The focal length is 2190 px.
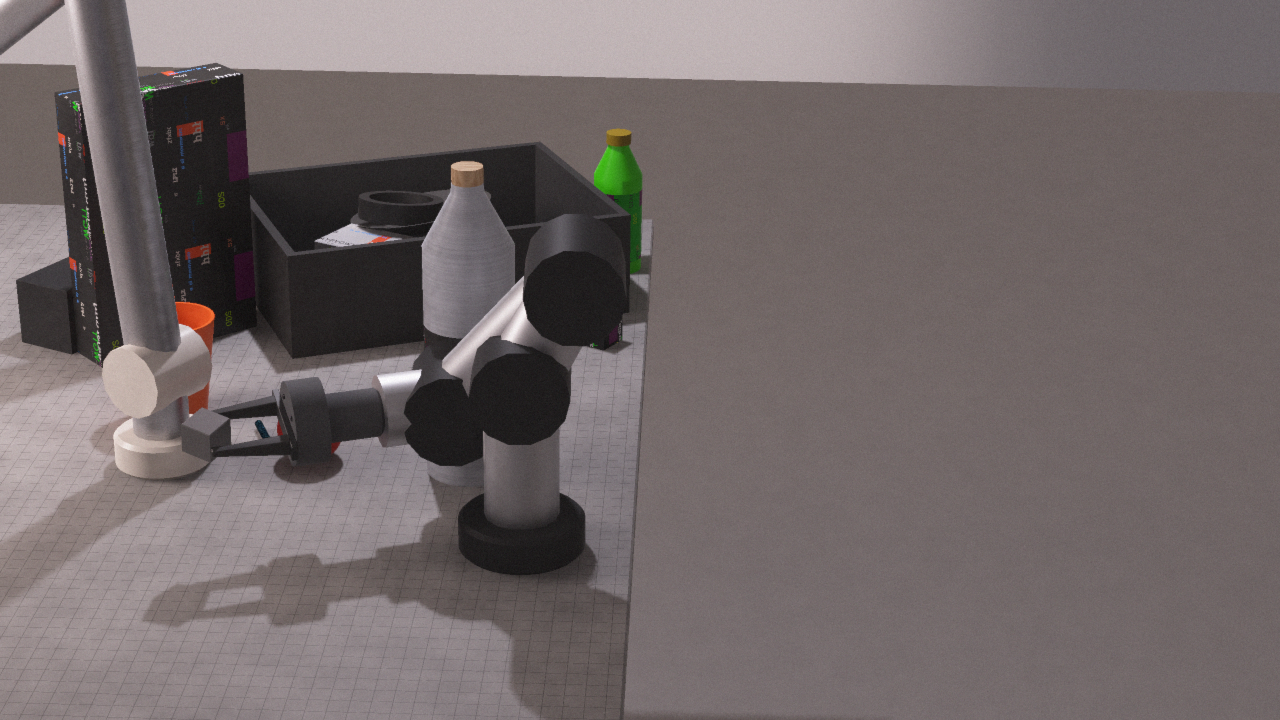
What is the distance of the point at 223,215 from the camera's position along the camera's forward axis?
242.1cm

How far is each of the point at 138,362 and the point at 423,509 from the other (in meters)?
0.30

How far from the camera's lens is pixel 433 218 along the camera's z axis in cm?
256.1

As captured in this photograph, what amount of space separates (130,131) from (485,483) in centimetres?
46.6

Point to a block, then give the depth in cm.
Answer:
(205,433), 194.0 cm

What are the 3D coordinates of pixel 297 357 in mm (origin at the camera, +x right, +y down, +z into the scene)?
(-377, -3, 2413)

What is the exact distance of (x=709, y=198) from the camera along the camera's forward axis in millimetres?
5870

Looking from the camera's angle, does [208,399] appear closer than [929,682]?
Yes

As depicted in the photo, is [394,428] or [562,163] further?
[562,163]

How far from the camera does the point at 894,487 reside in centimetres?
427.0

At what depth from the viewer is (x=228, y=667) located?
180.9cm

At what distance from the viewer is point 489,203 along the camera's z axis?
205.7cm

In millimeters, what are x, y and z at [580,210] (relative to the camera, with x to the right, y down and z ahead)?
(-71, -179, 2631)

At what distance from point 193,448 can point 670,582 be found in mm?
2022

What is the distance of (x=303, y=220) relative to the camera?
2668 millimetres

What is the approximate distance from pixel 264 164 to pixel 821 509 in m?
2.49

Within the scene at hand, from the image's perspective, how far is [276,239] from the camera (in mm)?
2414

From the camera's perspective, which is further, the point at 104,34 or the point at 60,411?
the point at 60,411
